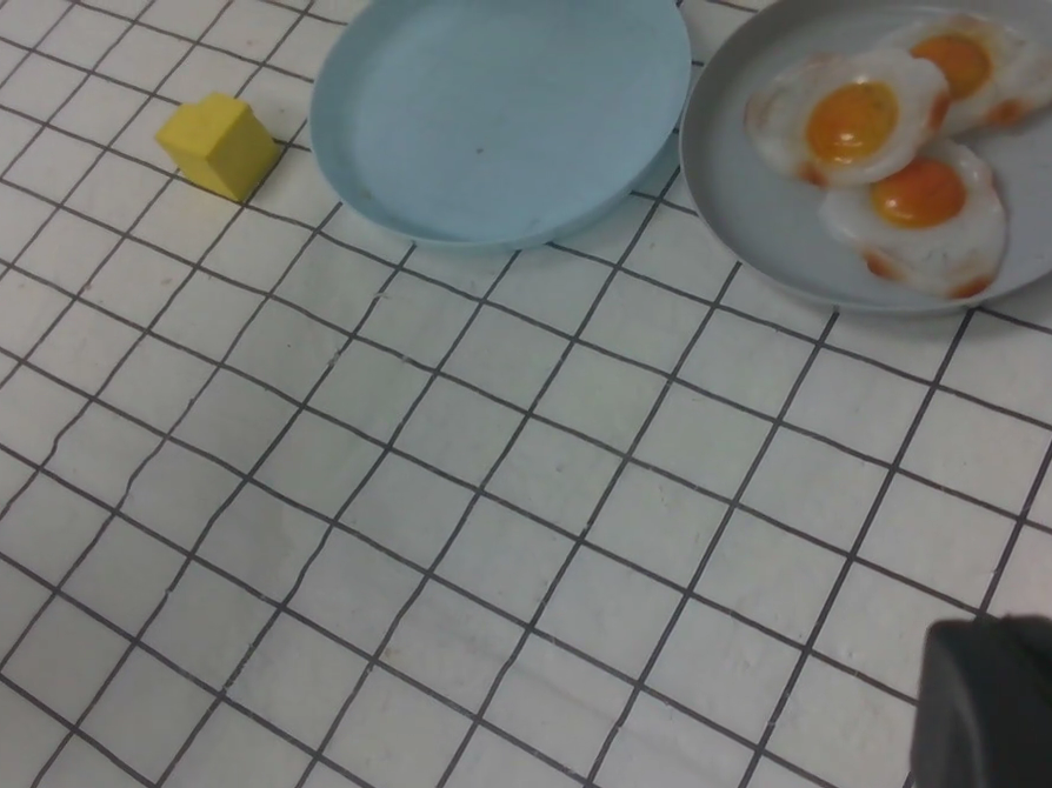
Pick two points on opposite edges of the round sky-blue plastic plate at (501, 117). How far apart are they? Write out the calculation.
Real size ≈ 18.3 cm
Edge pixels: (308, 126), (678, 126)
Size in pixels = 678 - 308 = 370 px
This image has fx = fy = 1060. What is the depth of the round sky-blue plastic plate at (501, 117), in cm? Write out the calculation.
Distance from the camera = focal length * real size / size in pixels = 1060 * 18.3 / 370 = 52.4 cm
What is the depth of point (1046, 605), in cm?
38.0
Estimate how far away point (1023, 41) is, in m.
0.476
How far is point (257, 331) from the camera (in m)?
0.499
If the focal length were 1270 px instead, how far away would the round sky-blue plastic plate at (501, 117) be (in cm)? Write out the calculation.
Distance from the camera = focal length * real size / size in pixels = 1270 * 18.3 / 370 = 62.8 cm
